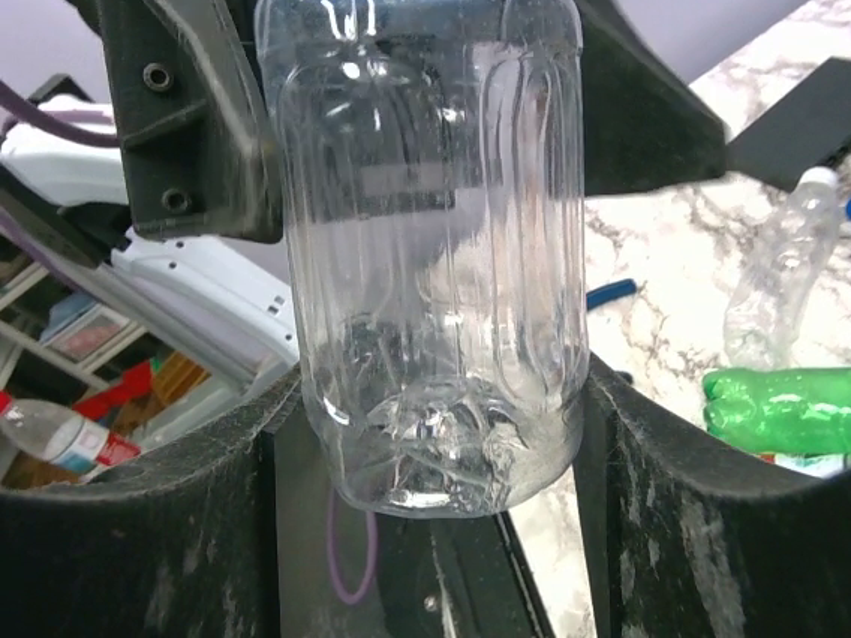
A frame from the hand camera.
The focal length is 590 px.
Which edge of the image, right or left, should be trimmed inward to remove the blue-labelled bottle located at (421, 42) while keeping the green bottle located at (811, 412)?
left
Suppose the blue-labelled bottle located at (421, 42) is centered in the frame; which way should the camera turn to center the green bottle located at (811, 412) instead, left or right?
right
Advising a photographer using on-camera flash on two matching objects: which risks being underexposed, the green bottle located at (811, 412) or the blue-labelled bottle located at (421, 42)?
the green bottle
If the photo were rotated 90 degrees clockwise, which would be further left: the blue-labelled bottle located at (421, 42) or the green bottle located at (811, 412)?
the green bottle
